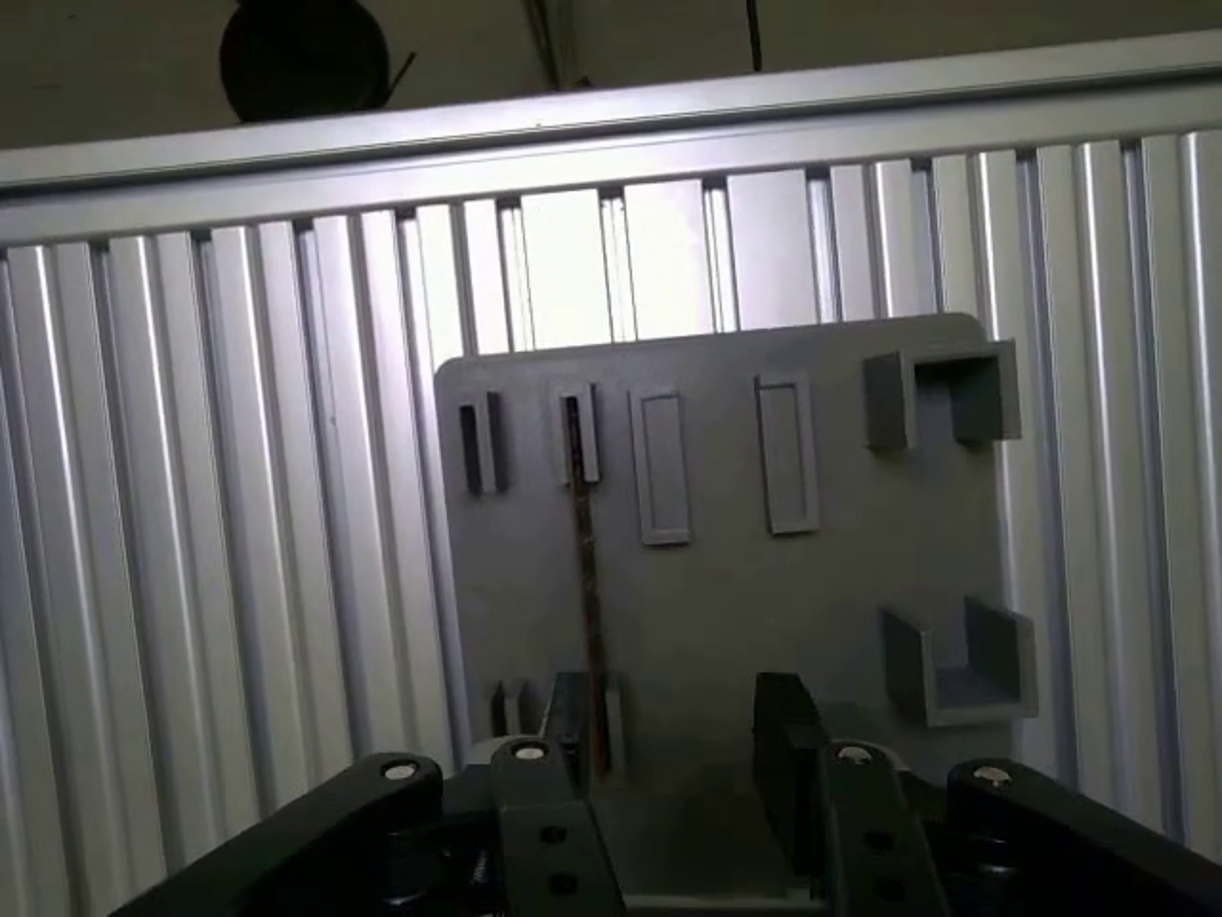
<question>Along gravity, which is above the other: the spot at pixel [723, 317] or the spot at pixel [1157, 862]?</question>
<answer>The spot at pixel [1157, 862]</answer>
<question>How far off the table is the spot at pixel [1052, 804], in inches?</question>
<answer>7.6 inches</answer>
